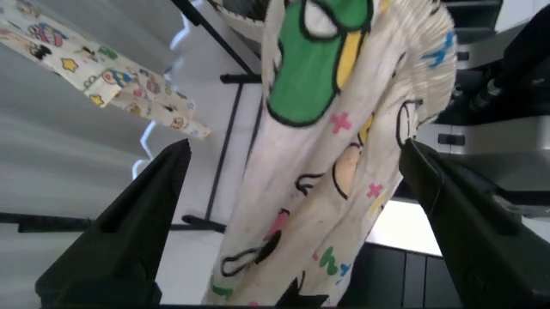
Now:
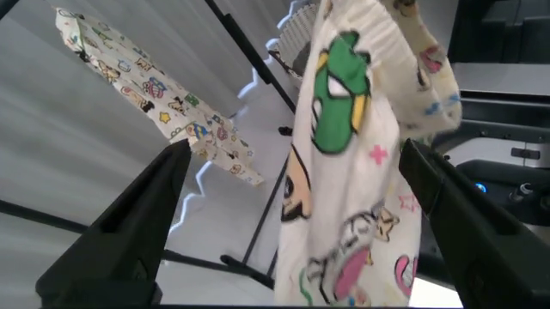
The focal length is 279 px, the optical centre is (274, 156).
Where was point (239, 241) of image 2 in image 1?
[198, 199]
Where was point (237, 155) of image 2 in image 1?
[176, 108]
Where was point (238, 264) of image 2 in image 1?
[201, 222]
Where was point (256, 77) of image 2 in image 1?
[186, 22]
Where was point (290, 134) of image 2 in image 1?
[232, 81]
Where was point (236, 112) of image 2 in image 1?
[171, 66]
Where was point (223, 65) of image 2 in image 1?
[144, 12]
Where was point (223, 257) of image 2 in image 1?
[184, 218]
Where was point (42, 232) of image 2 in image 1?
out of view
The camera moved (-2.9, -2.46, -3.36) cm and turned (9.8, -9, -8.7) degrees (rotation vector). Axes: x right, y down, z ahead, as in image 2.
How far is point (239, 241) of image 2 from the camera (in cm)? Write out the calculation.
Match in image 1: (198, 199)
Lens distortion: small
Corrected for the turn = (198, 199) rotated by (-9.8, 9, 8.7) degrees = (232, 238)
Disparity in x = 232 − 239 = -7 px, too small to triangulate
Estimated depth ≈ 133.8 cm
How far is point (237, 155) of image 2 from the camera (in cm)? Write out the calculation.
Match in image 1: (176, 108)
Lens distortion: small
Corrected for the turn = (176, 108) rotated by (-9.8, 9, 8.7) degrees = (229, 147)
Disparity in x = 229 − 237 = -8 px, too small to triangulate
Estimated depth ≈ 88.3 cm
